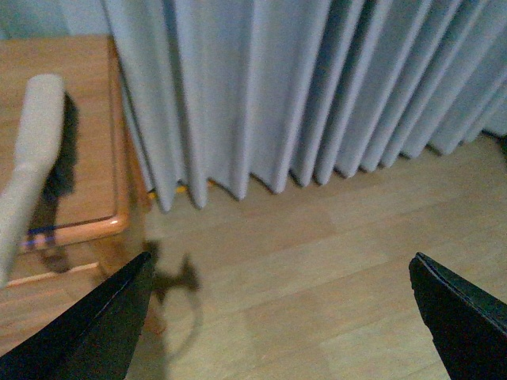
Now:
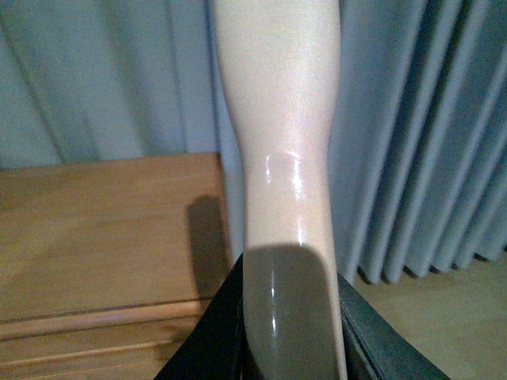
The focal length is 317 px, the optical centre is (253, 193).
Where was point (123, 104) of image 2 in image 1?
out of view
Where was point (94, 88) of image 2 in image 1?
out of view
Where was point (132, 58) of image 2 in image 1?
out of view
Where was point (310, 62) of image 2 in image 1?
out of view
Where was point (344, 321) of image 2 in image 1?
on the gripper
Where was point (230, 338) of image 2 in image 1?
on the gripper
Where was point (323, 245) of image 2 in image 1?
moved
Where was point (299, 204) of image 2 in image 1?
moved
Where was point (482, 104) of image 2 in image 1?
out of view
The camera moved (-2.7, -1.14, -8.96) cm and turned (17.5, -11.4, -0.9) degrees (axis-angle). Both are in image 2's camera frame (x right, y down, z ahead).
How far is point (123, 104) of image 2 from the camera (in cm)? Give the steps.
In image 1: out of view, so can't triangulate
Depth ≈ 63.4 cm
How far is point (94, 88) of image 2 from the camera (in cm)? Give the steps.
In image 1: out of view, so can't triangulate
Depth ≈ 60.4 cm
